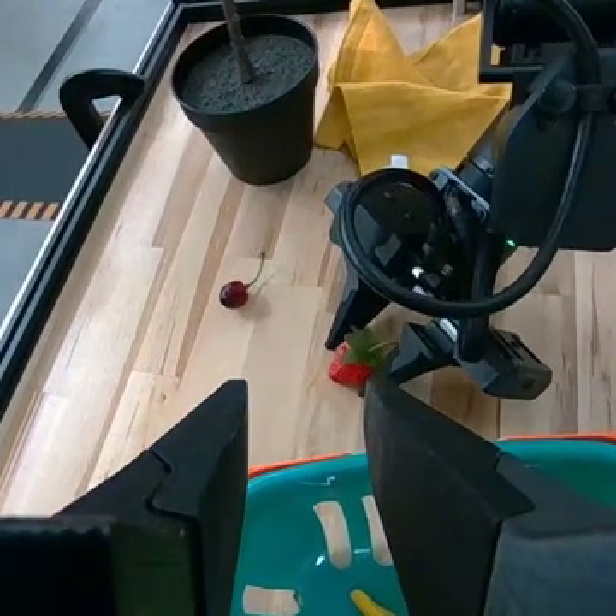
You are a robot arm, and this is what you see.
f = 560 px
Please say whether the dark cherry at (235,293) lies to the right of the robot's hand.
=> no
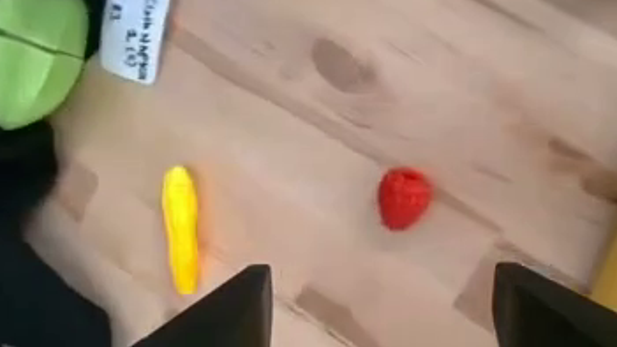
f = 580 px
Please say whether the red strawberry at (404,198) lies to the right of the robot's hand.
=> yes
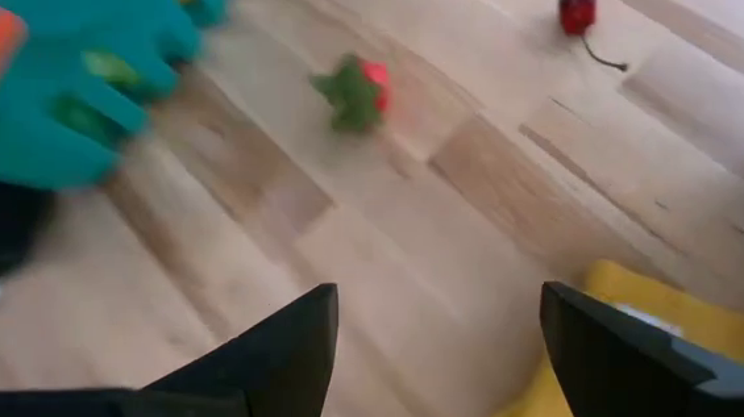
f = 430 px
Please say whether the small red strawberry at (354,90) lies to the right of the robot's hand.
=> no
